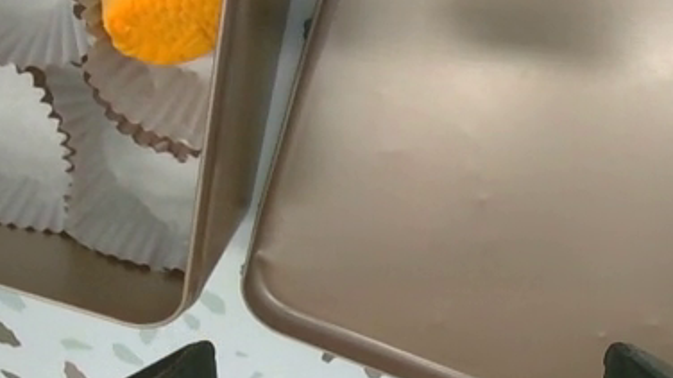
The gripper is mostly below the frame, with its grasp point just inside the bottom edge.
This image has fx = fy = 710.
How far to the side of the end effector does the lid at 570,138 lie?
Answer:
Right: 53 mm.
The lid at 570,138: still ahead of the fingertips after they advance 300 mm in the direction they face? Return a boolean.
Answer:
False
